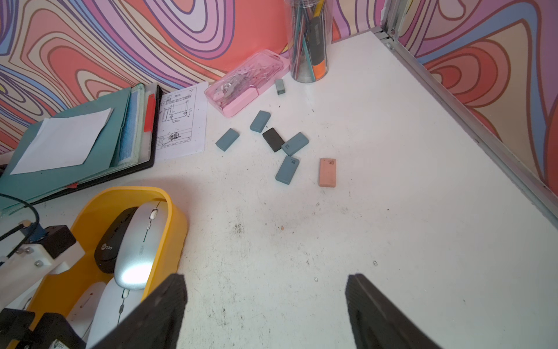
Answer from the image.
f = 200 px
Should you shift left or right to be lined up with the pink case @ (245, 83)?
left
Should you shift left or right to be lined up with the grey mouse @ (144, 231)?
left
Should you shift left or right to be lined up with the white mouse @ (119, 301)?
left
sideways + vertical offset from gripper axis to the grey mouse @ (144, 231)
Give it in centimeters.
left: 17.6, then down: 10.0
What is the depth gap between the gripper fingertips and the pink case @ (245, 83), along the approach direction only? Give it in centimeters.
43.6
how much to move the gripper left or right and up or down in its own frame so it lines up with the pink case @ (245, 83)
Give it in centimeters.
left: 6.3, then up: 6.1
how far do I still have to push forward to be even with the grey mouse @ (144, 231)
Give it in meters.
0.145
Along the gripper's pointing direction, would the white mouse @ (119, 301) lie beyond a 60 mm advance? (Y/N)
Y.
